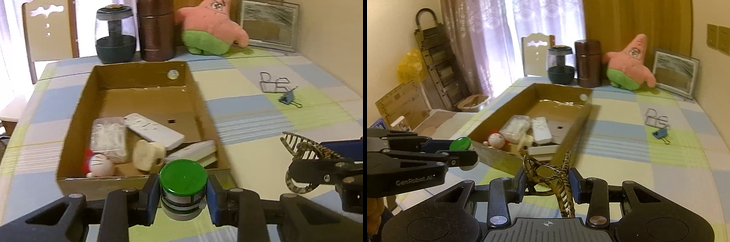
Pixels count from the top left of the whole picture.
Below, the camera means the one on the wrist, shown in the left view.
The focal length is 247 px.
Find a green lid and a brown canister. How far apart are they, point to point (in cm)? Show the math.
Green lid: pixel (182, 178), depth: about 14.4 cm
Brown canister: pixel (156, 25), depth: about 65.0 cm
Offset in the image plane: about 30.7 cm
Depth offset = 65.0 - 14.4 = 50.6 cm
Total distance = sqrt(offset in the image plane^2 + depth offset^2) = sqrt(30.7^2 + 50.6^2) = 59.2 cm
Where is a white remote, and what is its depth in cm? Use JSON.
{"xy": [155, 129], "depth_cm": 40.1}
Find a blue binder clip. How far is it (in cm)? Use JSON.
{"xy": [289, 99], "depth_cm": 51.7}
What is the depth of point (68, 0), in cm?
106.5
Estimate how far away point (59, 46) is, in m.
1.19
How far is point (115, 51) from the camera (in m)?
0.66
